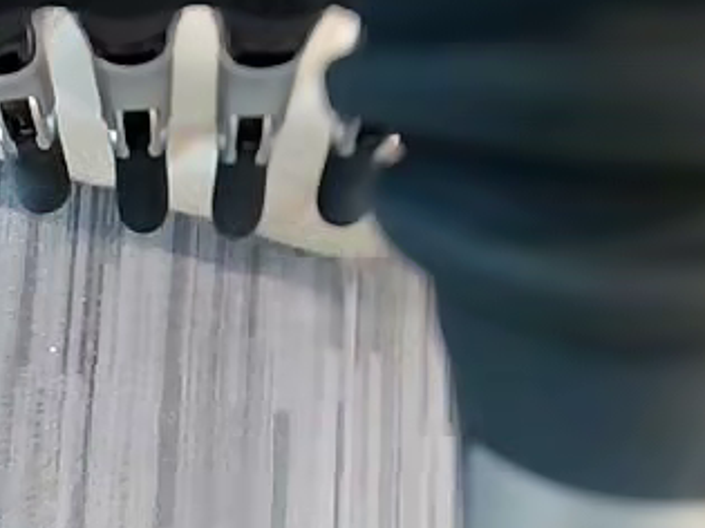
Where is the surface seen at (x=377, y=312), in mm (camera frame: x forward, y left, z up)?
(1079, -35, -75)

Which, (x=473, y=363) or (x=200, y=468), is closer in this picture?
(x=473, y=363)

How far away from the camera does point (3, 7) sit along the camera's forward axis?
0.291 feet

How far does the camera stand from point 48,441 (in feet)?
2.15

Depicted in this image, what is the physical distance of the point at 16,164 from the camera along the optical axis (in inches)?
6.27

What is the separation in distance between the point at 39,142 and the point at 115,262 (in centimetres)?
61.0

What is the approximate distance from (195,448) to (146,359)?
0.13m

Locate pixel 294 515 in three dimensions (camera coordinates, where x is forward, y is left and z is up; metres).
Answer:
(0.904, 0.076, -0.336)

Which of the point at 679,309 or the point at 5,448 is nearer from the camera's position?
the point at 679,309

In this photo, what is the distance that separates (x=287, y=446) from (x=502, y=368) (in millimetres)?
885

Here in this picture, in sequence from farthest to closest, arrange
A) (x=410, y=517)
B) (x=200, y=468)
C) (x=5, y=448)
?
(x=410, y=517)
(x=200, y=468)
(x=5, y=448)

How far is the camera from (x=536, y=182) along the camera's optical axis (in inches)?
2.16

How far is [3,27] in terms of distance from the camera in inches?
4.31

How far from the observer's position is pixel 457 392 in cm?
6.6

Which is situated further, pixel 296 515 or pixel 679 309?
pixel 296 515

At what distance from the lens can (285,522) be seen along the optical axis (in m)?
0.89

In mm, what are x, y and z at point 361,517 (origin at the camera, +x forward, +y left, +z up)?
(1013, -13, -375)

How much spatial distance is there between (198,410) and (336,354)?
0.842 feet

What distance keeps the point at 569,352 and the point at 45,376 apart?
0.70 metres

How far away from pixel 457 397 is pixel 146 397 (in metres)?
0.73

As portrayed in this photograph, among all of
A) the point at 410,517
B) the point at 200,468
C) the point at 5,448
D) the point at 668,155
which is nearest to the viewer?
the point at 668,155

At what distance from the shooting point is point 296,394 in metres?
0.93

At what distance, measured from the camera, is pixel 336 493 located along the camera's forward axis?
973mm
